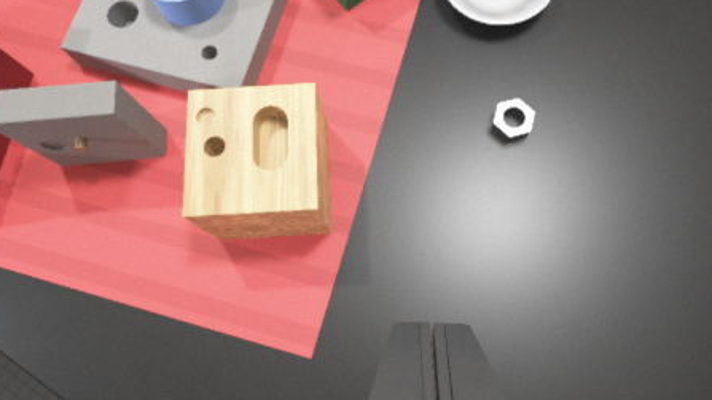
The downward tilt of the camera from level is 74°.
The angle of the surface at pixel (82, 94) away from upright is 90°.
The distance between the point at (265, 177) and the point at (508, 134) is 6.7 inches.
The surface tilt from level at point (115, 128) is 90°.
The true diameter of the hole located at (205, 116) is 0.5 inches.
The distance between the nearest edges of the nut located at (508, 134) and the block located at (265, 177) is 4.6 inches.
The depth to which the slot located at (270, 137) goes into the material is 0.7 inches.
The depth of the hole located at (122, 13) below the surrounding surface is 0.9 inches.
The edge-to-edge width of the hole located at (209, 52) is 0.5 inches.
